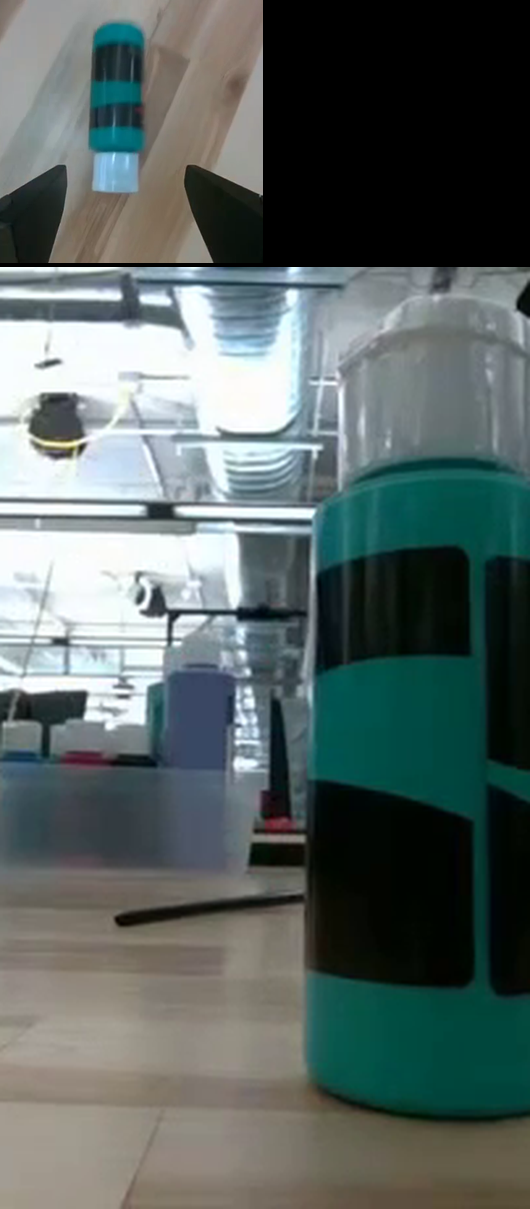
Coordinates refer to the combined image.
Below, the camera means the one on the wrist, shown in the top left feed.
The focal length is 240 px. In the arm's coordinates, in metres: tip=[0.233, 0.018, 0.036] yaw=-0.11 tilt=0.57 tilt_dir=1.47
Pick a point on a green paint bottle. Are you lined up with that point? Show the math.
Green paint bottle: pixel (117, 124)
Spot straight below the gripper: (127, 176)
Error right in the image: about -0.006 m
Error up in the image: about 0.028 m
Image right, in the arm's axes = (cos(yaw), sin(yaw)) = (cos(-0.11), sin(-0.11)) = (0.994, -0.110)
Image up, in the arm's axes = (-sin(yaw), cos(yaw)) = (0.110, 0.994)
Move = error right * image right + error up * image up = -0.006 * (0.994, -0.110) + 0.028 * (0.110, 0.994) = (-0.003, 0.028) m
New position = tip + move = (0.233, 0.018) + (-0.003, 0.028) = (0.230, 0.046) m
Distance to move = sqrt((-0.003)^2 + 0.028^2) = 0.028 m
Lined up (within 0.02 m)? 0.028 >= 0.02, so no
